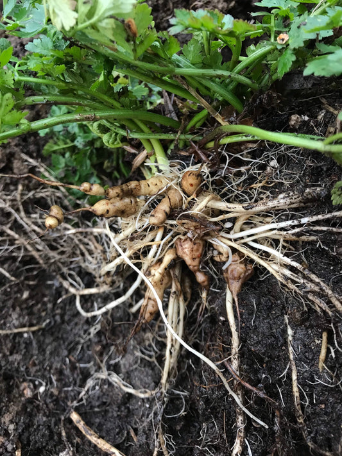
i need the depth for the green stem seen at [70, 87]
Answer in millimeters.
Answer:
234 mm
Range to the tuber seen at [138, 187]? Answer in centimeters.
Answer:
25.8 cm
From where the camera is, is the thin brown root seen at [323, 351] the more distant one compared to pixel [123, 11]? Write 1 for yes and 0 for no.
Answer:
1
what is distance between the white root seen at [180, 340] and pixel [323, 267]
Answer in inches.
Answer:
3.2 in
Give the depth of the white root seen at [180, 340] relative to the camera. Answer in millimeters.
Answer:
253 mm
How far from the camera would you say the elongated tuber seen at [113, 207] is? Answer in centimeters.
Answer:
25.4 cm
